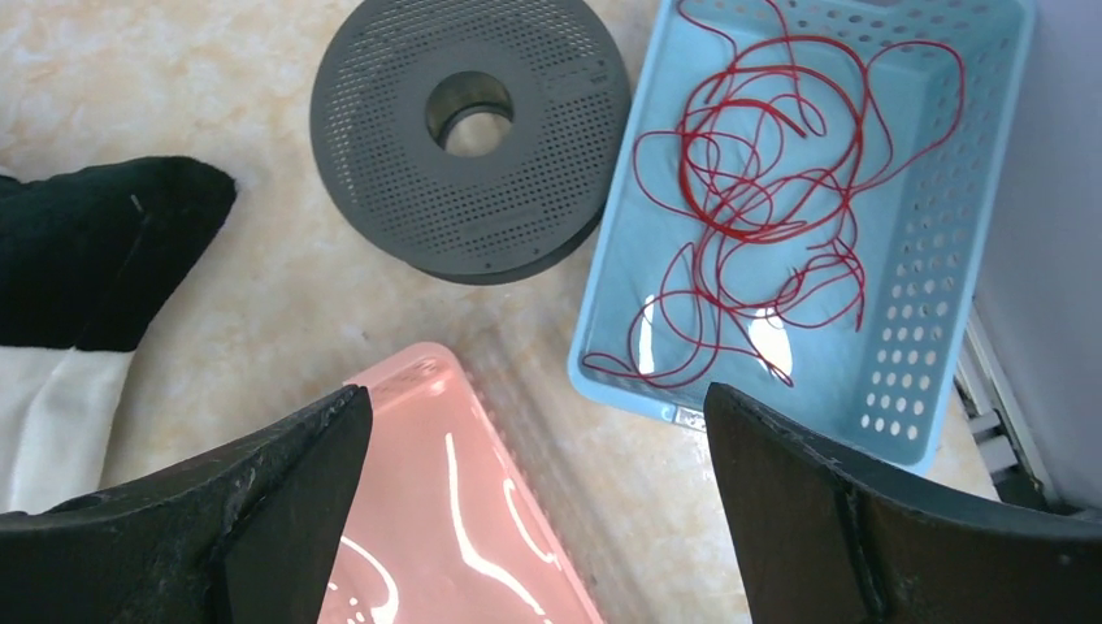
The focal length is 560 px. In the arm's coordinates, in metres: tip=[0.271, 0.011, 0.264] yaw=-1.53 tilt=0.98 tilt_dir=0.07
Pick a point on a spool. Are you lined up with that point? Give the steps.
Spool: pixel (438, 65)
Where the gripper would land if it went straight down: (559, 385)
Error right in the image ≈ -0.074 m
Error up in the image ≈ 0.198 m
Image right, in the arm's axes = (cos(yaw), sin(yaw)) = (cos(-1.53), sin(-1.53)) = (0.041, -0.999)
Image up, in the arm's axes = (-sin(yaw), cos(yaw)) = (0.999, 0.041)
Move = error right × image right + error up × image up = -0.074 × (0.041, -0.999) + 0.198 × (0.999, 0.041) = (0.195, 0.082) m
Target = tip + move = (0.271, 0.011) + (0.195, 0.082) = (0.466, 0.093) m
Distance to move = √(0.195² + 0.082²) = 0.212 m
Lined up (within 0.02 m)? 0.212 ≥ 0.02, so no
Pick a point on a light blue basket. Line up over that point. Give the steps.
Light blue basket: pixel (866, 397)
Where the gripper would land if it went straight down: (559, 385)
Error right in the image ≈ 0.207 m
Error up in the image ≈ -0.008 m
Image right, in the arm's axes = (cos(yaw), sin(yaw)) = (cos(-1.53), sin(-1.53)) = (0.041, -0.999)
Image up, in the arm's axes = (-sin(yaw), cos(yaw)) = (0.999, 0.041)
Move = error right × image right + error up × image up = 0.207 × (0.041, -0.999) + (-0.008) × (0.999, 0.041) = (0.000, -0.207) m
Target = tip + move = (0.271, 0.011) + (0.000, -0.207) = (0.271, -0.196) m
Distance to move = √(0.000² + (-0.207)²) = 0.207 m
Already lined up (within 0.02 m)? 0.207 ≥ 0.02, so no
